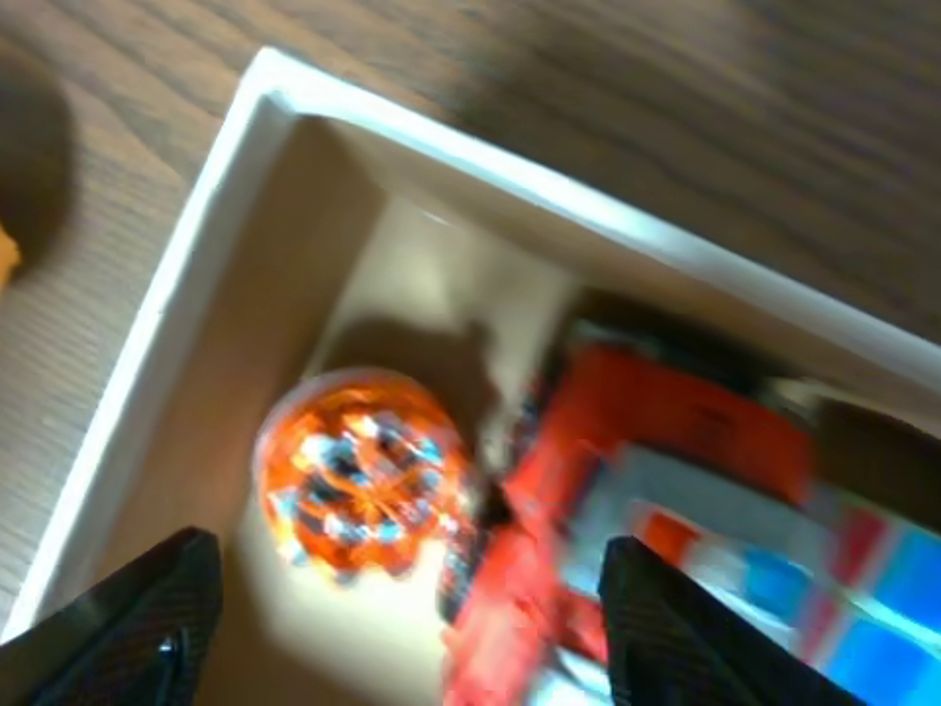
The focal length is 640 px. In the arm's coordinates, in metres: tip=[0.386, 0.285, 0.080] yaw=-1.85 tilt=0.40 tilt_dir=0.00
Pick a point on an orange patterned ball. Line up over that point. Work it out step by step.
Orange patterned ball: pixel (363, 471)
Spot straight below the gripper: (436, 480)
Offset right in the picture ≈ -0.017 m
Offset up in the picture ≈ 0.002 m
Picture right, in the arm's axes = (cos(yaw), sin(yaw)) = (cos(-1.85), sin(-1.85)) = (-0.276, -0.961)
Picture up, in the arm's axes = (-sin(yaw), cos(yaw)) = (0.961, -0.276)
Move = offset right * picture right + offset up * picture up = -0.017 * (-0.276, -0.961) + 0.002 * (0.961, -0.276) = (0.007, 0.016) m
Goal = tip + move = (0.386, 0.285) + (0.007, 0.016) = (0.393, 0.301) m
Distance to move = sqrt(0.007^2 + 0.016^2) = 0.017 m
Already lined up (within 0.02 m)? 0.017 < 0.02, so yes
